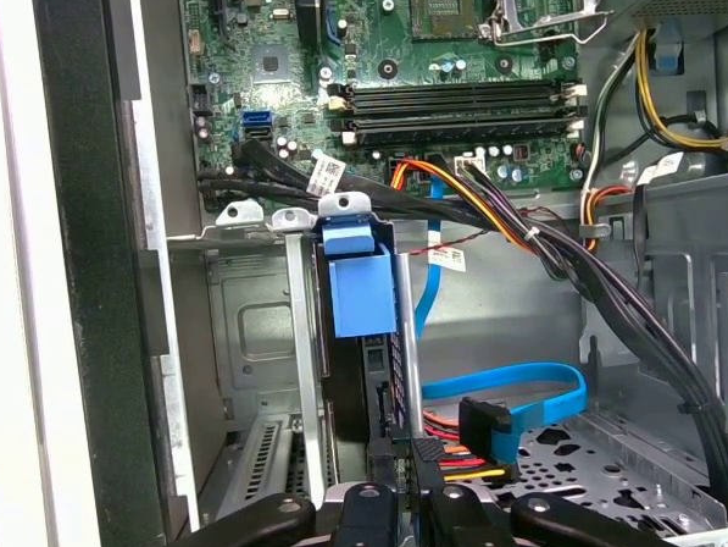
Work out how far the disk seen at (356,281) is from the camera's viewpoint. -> 6.4 inches, roughly.
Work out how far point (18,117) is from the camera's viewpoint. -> 12.0 inches, roughly.
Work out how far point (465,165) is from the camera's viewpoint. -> 11.1 inches, roughly.
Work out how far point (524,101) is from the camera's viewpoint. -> 11.9 inches, roughly.
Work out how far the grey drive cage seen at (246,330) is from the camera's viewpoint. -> 12.3 inches, roughly.
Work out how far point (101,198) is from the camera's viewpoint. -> 5.5 inches, roughly.
